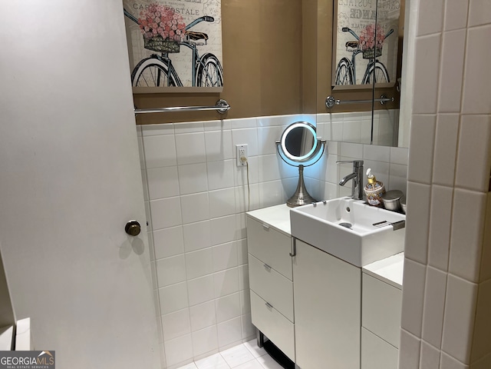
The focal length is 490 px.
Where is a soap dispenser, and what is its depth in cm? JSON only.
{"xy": [374, 190], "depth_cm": 211.5}
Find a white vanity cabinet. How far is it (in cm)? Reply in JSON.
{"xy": [271, 275], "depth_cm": 230.8}
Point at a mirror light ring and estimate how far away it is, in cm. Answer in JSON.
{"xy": [291, 128], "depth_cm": 247.5}
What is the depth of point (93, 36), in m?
1.832
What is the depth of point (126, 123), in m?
1.927
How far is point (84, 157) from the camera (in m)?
1.885
